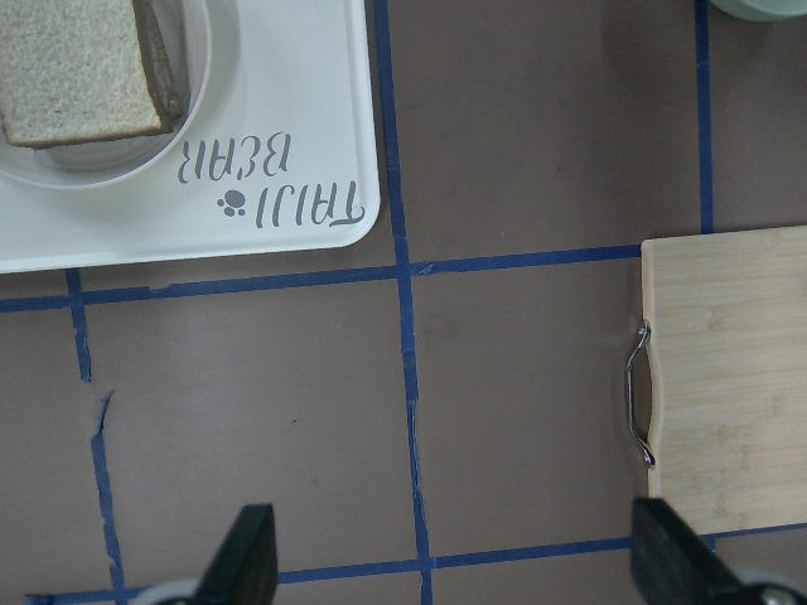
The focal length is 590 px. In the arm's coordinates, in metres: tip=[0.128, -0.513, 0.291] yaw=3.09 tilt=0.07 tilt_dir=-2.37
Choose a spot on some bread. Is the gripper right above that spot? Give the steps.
Bread: pixel (85, 69)
Going straight down, the gripper lands at: (405, 355)
Error right in the image ≈ -0.205 m
Error up in the image ≈ 0.202 m
Image right, in the arm's axes = (cos(yaw), sin(yaw)) = (cos(3.09), sin(3.09)) = (-0.999, 0.052)
Image up, in the arm's axes = (-sin(yaw), cos(yaw)) = (-0.052, -0.999)
Move = error right × image right + error up × image up = -0.205 × (-0.999, 0.052) + 0.202 × (-0.052, -0.999) = (0.194, -0.212) m
New position = tip + move = (0.128, -0.513) + (0.194, -0.212) = (0.322, -0.725) m
Distance to move = √(0.194² + (-0.212)²) = 0.287 m
Lined up (within 0.02 m)? 0.287 ≥ 0.02, so no
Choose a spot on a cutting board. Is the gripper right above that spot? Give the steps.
Cutting board: pixel (724, 295)
Going straight down, the gripper lands at: (405, 355)
Error right in the image ≈ 0.243 m
Error up in the image ≈ 0.040 m
Image right, in the arm's axes = (cos(yaw), sin(yaw)) = (cos(3.09), sin(3.09)) = (-0.999, 0.052)
Image up, in the arm's axes = (-sin(yaw), cos(yaw)) = (-0.052, -0.999)
Move = error right × image right + error up × image up = 0.243 × (-0.999, 0.052) + 0.040 × (-0.052, -0.999) = (-0.245, -0.027) m
New position = tip + move = (0.128, -0.513) + (-0.245, -0.027) = (-0.117, -0.540) m
Distance to move = √((-0.245)² + (-0.027)²) = 0.246 m
Lined up (within 0.02 m)? 0.246 ≥ 0.02, so no
